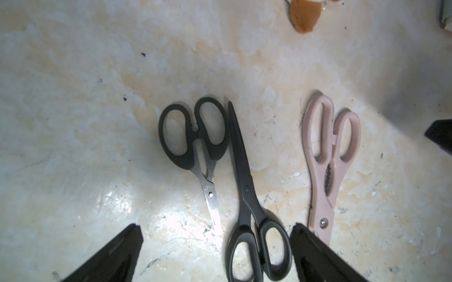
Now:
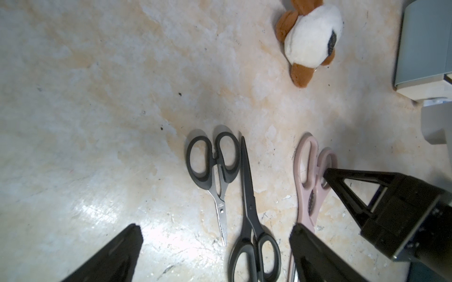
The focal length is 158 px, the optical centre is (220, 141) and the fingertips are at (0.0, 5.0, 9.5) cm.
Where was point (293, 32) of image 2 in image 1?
out of view
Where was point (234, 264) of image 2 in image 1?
[231, 256]
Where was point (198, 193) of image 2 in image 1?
[179, 175]
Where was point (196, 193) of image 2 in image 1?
[177, 175]
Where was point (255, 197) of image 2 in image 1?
[252, 177]
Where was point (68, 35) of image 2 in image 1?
out of view
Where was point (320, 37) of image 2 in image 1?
out of view
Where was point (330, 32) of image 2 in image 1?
out of view
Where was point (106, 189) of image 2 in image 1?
[67, 175]
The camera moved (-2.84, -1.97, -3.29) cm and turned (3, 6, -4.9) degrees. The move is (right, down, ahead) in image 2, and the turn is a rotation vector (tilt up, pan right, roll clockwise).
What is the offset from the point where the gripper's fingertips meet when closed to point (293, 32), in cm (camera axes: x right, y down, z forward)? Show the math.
In image 1: out of view, so can't triangulate
Depth ≈ 16.7 cm
Right of the camera ≈ 7.8 cm
Down from the camera ≈ -10.8 cm
From the fingertips = (right, down, depth) - fingertips = (7.8, -10.8, 16.7) - (0.0, 5.0, 9.5) = (7.8, -15.8, 7.2) cm
If I closed now, would that point be between the fingertips? no
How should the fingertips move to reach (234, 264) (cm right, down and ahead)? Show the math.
In image 1: (231, 256)
Lens distortion: small
With the camera's turn undone = (231, 256) rotated by (-3, -6, 4.9) degrees = (204, 269)
Disparity in x = 204 - 234 = -30 px
Pixels from centre = 204 - 220 = -16 px
Depth = (focal length · move right - pixels from centre · move ahead) / disparity = (158 · (-2.84) - (-16) · (-3.29)) / (-30) = (-448.72 - 52.64) / (-30) = -501.36 / (-30) = 16.7 cm
Right of the camera ≈ 1.5 cm
Down from the camera ≈ 12.2 cm
From the fingertips = (right, down, depth) - fingertips = (1.5, 12.2, 16.7) - (0.0, 5.0, 9.5) = (1.5, 7.2, 7.2) cm
If I closed now, would that point be between the fingertips? no
